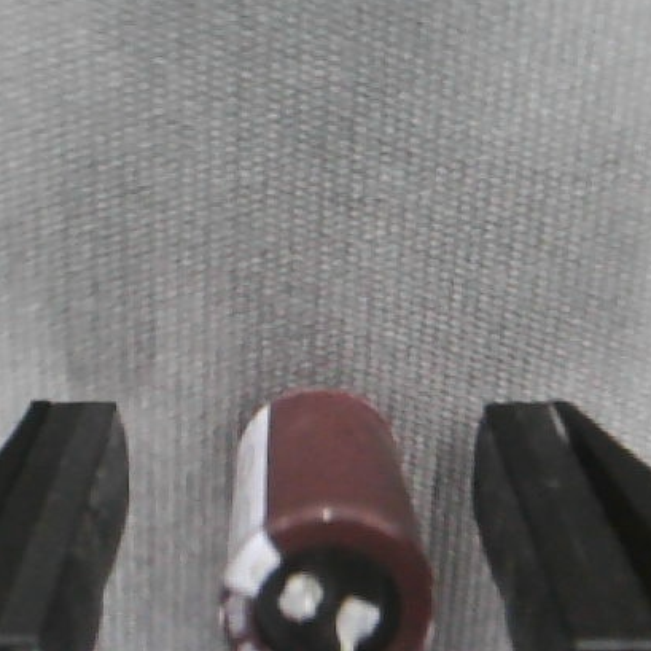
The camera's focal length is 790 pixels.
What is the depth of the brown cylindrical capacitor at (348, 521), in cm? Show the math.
True size ≈ 2.7 cm
Edges: (231, 521), (416, 521)
Apparent size = 416 - 231 = 185 px
Depth = focal length · true size / apparent size = 790 · 2.7 / 185 = 11.5 cm
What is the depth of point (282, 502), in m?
0.109
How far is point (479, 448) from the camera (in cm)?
10.9
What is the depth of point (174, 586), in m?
0.145
